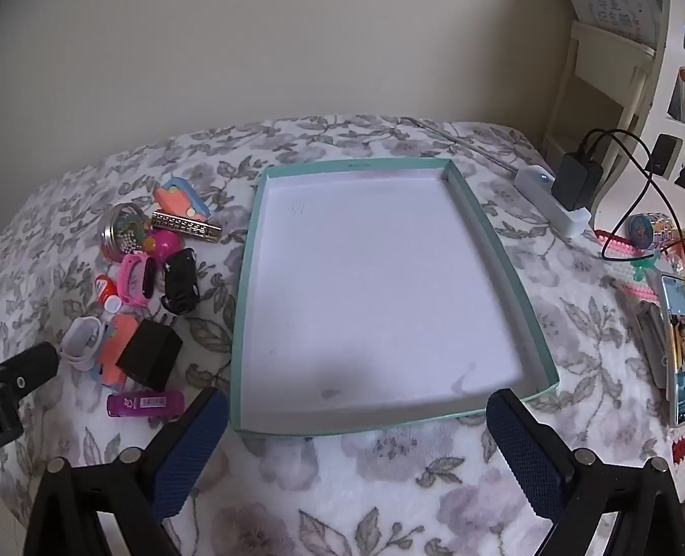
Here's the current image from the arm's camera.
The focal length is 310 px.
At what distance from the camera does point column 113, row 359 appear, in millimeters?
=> About 214 millimeters
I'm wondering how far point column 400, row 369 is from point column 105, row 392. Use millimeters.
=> About 269 millimeters
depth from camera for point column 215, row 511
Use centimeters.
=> About 15.9 centimeters
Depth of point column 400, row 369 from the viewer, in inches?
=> About 8.8 inches
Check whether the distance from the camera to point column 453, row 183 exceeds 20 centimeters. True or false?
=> True
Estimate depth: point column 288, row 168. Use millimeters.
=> About 357 millimeters
